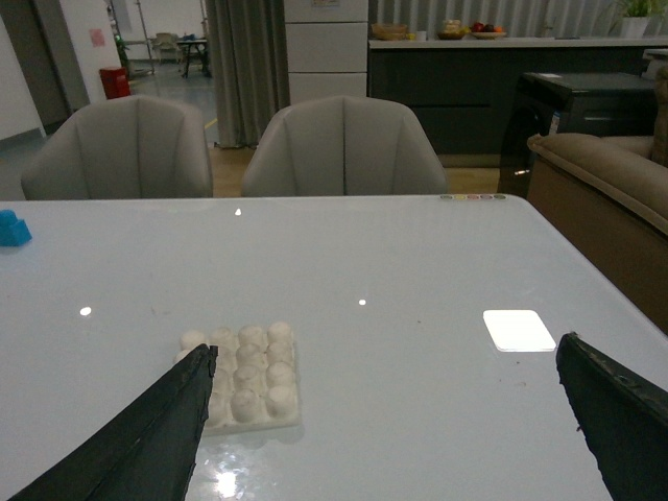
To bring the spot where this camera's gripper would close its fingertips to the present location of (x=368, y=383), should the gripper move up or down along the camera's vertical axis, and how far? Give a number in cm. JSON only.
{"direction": "down", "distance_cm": 11.4}

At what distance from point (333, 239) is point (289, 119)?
1.261 ft

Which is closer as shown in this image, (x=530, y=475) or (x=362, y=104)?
(x=530, y=475)

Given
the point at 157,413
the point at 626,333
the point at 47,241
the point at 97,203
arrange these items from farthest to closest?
the point at 97,203
the point at 47,241
the point at 626,333
the point at 157,413

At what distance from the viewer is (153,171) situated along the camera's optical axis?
3.303ft

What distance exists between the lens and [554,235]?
725 millimetres

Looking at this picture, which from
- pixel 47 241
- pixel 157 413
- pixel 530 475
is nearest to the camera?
pixel 157 413

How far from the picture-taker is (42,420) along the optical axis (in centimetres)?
39.7

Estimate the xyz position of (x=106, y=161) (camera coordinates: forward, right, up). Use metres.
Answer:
(1.008, -0.556, 0.230)

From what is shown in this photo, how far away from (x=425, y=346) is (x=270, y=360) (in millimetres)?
181

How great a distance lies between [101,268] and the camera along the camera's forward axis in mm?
654

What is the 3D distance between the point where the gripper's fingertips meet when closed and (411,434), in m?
0.33

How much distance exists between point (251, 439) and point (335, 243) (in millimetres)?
389

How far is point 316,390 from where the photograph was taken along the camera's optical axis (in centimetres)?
43.5

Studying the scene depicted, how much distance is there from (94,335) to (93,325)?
0.03m

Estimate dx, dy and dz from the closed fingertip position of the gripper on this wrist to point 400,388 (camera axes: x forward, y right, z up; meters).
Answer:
(0.337, 0.061, -0.118)

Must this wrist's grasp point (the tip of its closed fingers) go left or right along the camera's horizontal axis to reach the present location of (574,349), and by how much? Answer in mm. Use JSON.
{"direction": "right", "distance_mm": 46}

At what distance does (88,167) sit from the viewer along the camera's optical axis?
1.01 meters

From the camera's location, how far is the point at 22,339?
1.665 feet

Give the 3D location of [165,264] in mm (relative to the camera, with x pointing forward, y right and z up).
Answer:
(665, -271, -15)

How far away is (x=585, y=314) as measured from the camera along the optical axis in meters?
0.54

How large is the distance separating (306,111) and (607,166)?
33.18 inches

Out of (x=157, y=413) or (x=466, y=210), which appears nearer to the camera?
(x=157, y=413)

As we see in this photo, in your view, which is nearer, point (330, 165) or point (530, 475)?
point (530, 475)

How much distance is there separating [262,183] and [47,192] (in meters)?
0.53

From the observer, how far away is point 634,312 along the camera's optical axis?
0.54 meters

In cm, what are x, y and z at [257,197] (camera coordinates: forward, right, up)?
(89.0, -16.5, 12.3)
